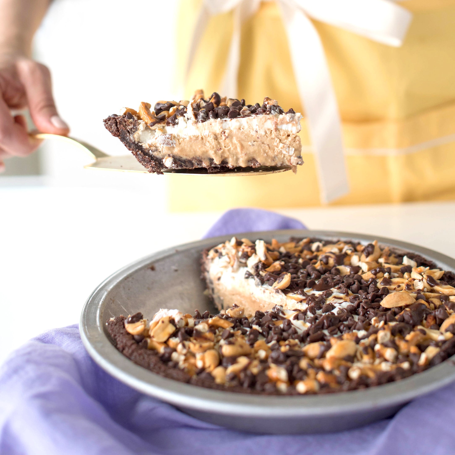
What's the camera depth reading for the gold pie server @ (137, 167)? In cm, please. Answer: It's about 42.4 cm away.
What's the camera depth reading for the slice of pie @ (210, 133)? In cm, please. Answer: Somewhere near 40.3 cm.
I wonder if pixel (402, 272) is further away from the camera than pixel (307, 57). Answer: No
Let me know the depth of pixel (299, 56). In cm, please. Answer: The camera is 59.7 cm from pixel (299, 56).
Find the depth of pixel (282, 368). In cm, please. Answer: I'd estimate 32.1 cm.
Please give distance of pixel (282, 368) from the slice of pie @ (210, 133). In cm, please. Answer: Somewhere around 14.7 cm.
